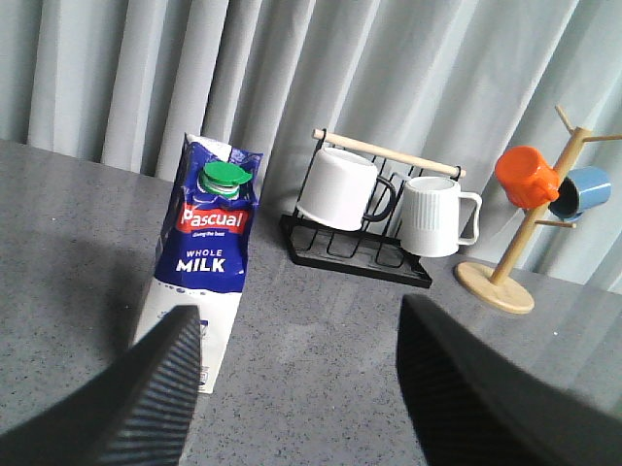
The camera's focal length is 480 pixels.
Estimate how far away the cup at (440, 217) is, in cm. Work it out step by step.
Real size ≈ 11.3 cm
Edge pixels: (437, 256), (444, 178)
Apparent size = √((444 - 437)² + (256 - 178)²) = 78 px
Distance from the camera = focal length × real size / apparent size = 480 × 11.3 / 78 = 69.5 cm
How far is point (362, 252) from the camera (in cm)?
76.9
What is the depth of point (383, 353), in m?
0.543
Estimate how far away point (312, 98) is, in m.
0.785
